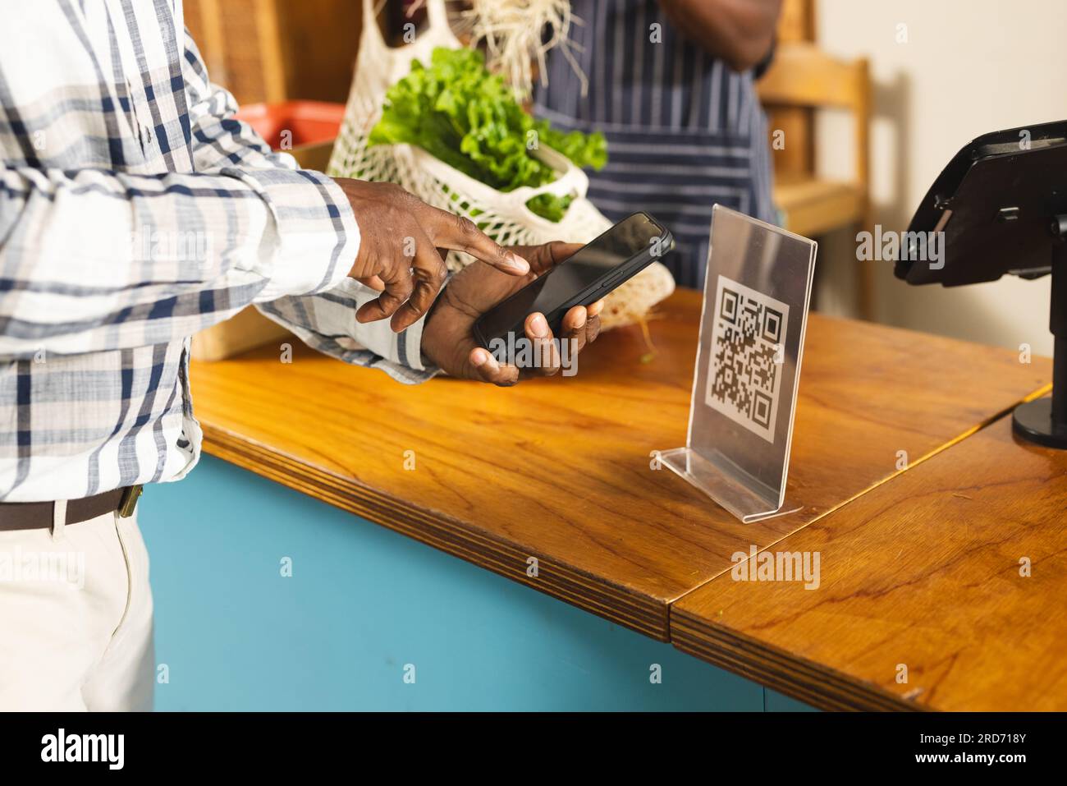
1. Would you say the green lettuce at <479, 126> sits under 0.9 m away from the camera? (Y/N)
N.
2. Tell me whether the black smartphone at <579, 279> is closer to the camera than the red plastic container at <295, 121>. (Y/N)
Y.
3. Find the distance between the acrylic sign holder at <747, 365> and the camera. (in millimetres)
Roughly 1202 mm.
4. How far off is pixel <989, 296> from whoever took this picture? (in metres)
Roughly 2.338 m.
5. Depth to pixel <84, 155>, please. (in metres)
Roughly 1.077 m.
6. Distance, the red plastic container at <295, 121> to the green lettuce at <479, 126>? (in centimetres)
Roughly 45.0 cm.
